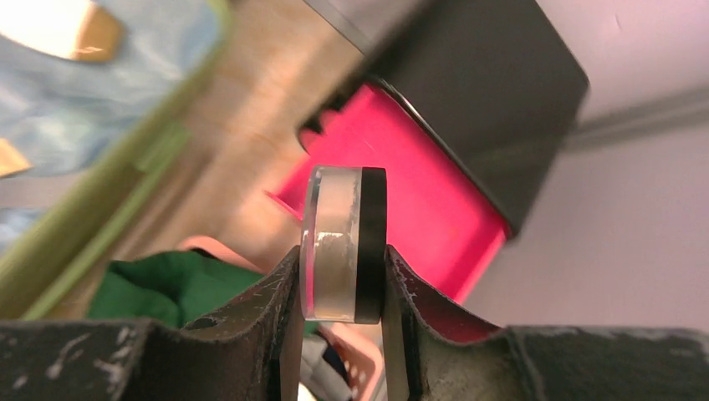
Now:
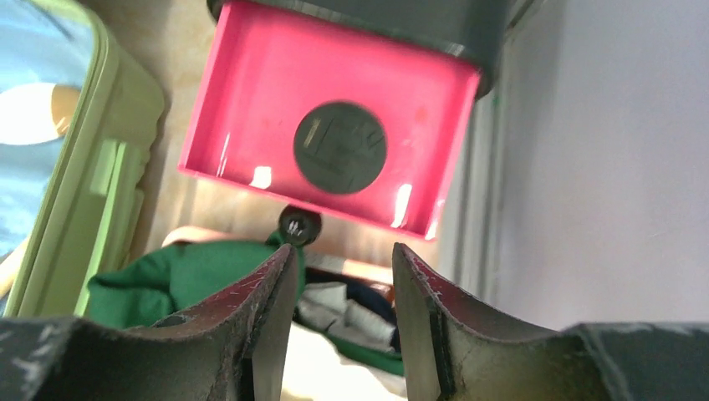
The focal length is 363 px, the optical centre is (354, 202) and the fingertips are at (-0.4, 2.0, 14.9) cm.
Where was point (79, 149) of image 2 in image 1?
[152, 129]
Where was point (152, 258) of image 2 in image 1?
[168, 258]
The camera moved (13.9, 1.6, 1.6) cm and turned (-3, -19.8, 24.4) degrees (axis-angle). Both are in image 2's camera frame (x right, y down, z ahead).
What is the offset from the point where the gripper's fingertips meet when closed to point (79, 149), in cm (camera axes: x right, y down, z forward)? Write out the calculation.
Same point in image 1: (152, 129)
Lens distortion: small
Corrected for the turn = (152, 129) rotated by (3, 19.8, -24.4) degrees = (277, 175)
Parallax in x = 277 − 79 = 198 px
Pixels from centre = 277 − 354 = -77 px
Depth = (focal length × move right − pixels from centre × move ahead) / parallax = (363 × 13.9 − (-77) × 1.6) / 198 = (5045.7 − (-123.2)) / 198 = 5168.9 / 198 = 26.1 cm
Right of the camera ≈ -20.1 cm
Down from the camera ≈ -3.9 cm
From the fingertips = (right, down, depth) − fingertips = (-20.1, -3.9, 26.1) − (-0.4, 2.0, 14.9) = (-19.7, -5.9, 11.2) cm
If I closed now, would that point be between the fingertips? no
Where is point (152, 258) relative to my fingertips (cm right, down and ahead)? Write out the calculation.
Same point in image 1: (168, 258)
Lens distortion: small
Corrected for the turn = (168, 258) rotated by (3, 19.8, -24.4) degrees = (336, 274)
Parallax in x = 336 − 152 = 184 px
Pixels from centre = 336 − 354 = -18 px
Depth = (focal length × move right − pixels from centre × move ahead) / parallax = (363 × 13.9 − (-18) × 1.6) / 184 = (5045.7 − (-28.8)) / 184 = 5074.5 / 184 = 27.6 cm
Right of the camera ≈ -15.6 cm
Down from the camera ≈ 4.3 cm
From the fingertips = (right, down, depth) − fingertips = (-15.6, 4.3, 27.6) − (-0.4, 2.0, 14.9) = (-15.2, 2.3, 12.7) cm
If I closed now, would that point be between the fingertips? no
